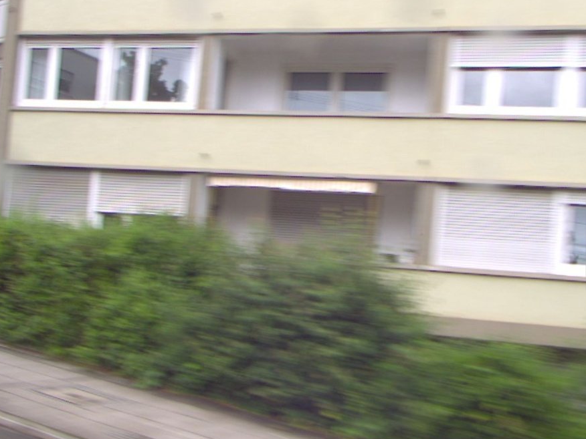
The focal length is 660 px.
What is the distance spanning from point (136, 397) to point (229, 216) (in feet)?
23.4

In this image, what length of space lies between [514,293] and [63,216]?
31.0ft

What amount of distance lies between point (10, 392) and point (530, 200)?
9014mm

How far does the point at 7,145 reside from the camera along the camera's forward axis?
15065 millimetres

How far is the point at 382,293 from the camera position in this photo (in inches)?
292

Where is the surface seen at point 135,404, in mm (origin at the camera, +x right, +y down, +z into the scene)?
(-1868, 2110, 7720)

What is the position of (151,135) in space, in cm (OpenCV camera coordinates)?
(-291, -163, 1418)

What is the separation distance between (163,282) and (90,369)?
6.16 feet

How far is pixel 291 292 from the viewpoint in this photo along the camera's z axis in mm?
7454

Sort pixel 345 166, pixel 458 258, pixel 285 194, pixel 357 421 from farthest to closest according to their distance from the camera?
1. pixel 285 194
2. pixel 345 166
3. pixel 458 258
4. pixel 357 421

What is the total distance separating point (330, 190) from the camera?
1295cm

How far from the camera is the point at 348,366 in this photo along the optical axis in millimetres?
7202

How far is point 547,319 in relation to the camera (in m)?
11.5

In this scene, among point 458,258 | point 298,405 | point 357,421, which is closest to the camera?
point 357,421

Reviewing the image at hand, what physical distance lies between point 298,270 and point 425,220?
521 centimetres

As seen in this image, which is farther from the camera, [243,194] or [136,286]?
[243,194]

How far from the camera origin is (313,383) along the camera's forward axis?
289 inches

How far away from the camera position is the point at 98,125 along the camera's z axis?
14.6m

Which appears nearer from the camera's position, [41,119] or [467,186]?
[467,186]

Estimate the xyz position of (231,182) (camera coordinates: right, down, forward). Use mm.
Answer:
(-1218, -697, 13585)

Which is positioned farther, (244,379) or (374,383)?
(244,379)

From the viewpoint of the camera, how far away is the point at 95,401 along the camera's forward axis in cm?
763

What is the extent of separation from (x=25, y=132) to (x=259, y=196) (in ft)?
17.2
